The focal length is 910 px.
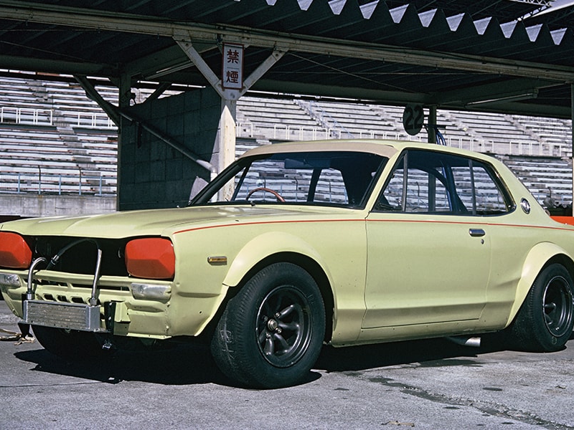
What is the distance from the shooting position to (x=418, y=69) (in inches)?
607

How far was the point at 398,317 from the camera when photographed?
578 centimetres

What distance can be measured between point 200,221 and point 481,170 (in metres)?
2.76

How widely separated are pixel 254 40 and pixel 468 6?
11.9 m

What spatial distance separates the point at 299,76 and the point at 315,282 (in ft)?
36.2

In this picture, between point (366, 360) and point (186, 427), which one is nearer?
point (186, 427)

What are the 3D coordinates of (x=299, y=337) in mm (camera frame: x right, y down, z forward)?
(72, 710, 5226)

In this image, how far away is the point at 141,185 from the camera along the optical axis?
1445cm

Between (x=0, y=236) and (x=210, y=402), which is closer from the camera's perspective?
(x=210, y=402)

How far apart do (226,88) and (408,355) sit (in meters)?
5.95

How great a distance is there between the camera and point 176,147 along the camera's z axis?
1304 centimetres

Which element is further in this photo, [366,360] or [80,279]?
[366,360]

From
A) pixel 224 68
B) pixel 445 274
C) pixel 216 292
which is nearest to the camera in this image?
pixel 216 292

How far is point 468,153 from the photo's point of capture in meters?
6.85

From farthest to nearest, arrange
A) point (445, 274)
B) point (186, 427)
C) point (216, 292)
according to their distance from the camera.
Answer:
point (445, 274), point (216, 292), point (186, 427)

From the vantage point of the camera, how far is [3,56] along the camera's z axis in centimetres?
1394

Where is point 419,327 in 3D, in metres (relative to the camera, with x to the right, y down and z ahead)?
(0.87, 0.74, 5.95)

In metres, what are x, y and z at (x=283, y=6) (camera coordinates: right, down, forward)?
(-0.04, -2.54, 11.02)

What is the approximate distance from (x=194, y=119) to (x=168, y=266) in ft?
27.2

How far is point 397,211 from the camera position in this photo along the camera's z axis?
5.93 meters

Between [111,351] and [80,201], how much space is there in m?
17.8

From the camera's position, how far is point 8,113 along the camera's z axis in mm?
30103

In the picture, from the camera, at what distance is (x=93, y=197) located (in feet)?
76.5
